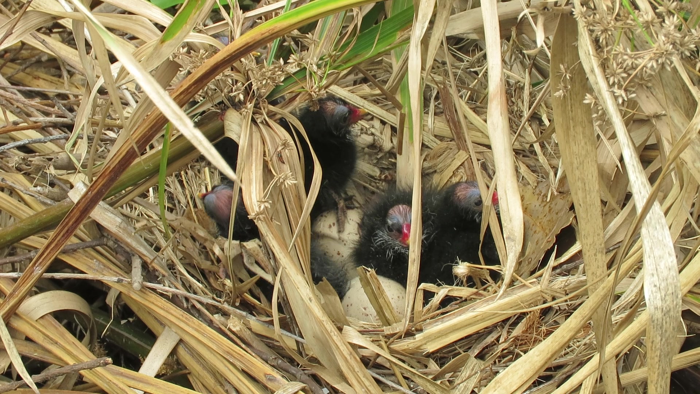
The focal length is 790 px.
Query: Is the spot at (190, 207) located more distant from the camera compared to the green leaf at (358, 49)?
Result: Yes
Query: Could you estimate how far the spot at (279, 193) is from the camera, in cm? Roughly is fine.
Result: The spot at (279, 193) appears at a camera distance of 42 centimeters.
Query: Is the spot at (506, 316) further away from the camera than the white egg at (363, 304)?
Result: No
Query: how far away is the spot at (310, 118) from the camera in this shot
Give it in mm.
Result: In camera coordinates, the spot at (310, 118) has a depth of 541 millimeters.
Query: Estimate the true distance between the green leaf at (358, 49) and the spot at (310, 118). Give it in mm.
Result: The green leaf at (358, 49) and the spot at (310, 118) are 117 millimeters apart.
